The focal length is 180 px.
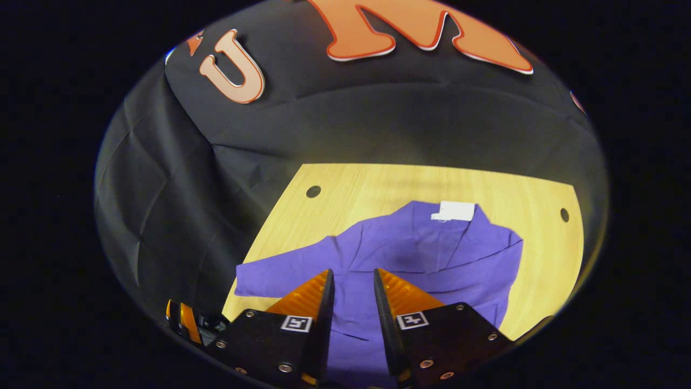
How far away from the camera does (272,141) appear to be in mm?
569

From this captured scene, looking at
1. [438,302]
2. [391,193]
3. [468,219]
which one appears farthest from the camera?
[391,193]

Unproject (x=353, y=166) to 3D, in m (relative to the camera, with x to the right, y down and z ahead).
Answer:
(0.026, -0.133, 0.609)

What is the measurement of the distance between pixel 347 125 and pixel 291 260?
0.423 m

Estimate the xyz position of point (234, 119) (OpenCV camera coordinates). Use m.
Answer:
(-0.403, -0.325, 0.462)

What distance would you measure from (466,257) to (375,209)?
0.895ft

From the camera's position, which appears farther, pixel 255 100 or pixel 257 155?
pixel 257 155

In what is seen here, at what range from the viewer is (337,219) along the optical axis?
1.562ft

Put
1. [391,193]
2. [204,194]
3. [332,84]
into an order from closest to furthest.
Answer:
[332,84]
[391,193]
[204,194]

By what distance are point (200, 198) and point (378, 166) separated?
86.6cm

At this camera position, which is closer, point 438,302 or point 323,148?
point 438,302

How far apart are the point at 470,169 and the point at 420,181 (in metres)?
0.180

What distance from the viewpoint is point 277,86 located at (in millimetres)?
311

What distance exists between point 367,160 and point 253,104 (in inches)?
16.43

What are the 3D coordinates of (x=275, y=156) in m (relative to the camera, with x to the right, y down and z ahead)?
(-0.303, -0.206, 0.678)

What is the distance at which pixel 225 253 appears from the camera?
0.785m

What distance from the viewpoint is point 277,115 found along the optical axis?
1.378ft

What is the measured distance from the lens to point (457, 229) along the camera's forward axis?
33.3 centimetres

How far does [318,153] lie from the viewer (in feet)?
1.969

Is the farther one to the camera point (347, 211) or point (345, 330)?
point (347, 211)

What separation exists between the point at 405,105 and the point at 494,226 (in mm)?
372

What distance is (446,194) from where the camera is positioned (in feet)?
1.365

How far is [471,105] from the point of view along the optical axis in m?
0.223
